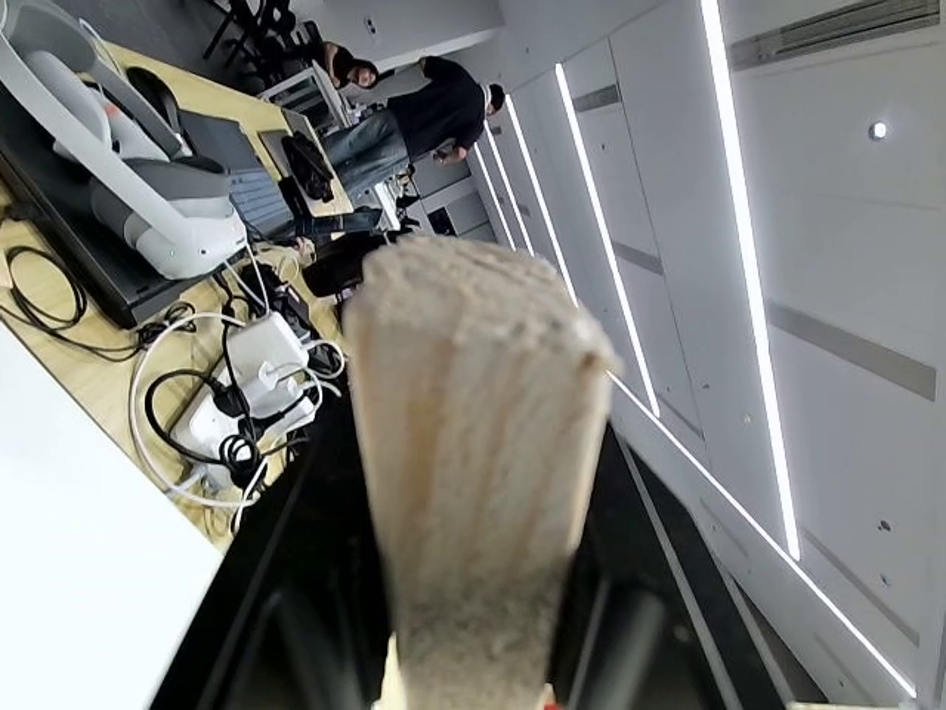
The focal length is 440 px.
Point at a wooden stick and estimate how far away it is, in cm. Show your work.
Pixel: (481, 385)
Opposite edges: (365, 474), (593, 474)
Size in pixels = 593 - 365 = 228 px
True size ≈ 2.9 cm
Distance from the camera = focal length × true size / size in pixels = 440 × 2.9 / 228 = 5.6 cm
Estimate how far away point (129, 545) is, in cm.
34.9
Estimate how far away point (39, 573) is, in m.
0.28
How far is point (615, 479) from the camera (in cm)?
6.4
